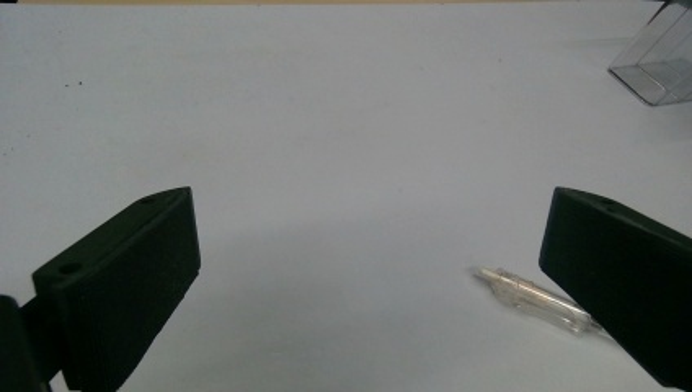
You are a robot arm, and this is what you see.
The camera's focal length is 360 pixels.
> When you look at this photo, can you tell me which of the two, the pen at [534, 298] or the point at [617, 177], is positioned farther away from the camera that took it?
the point at [617, 177]
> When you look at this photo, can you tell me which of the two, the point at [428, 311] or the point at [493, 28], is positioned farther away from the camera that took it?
the point at [493, 28]
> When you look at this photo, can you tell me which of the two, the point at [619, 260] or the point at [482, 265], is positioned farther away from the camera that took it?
the point at [482, 265]
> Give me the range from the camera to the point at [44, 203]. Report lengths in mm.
184 mm
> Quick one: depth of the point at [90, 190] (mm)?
193 mm
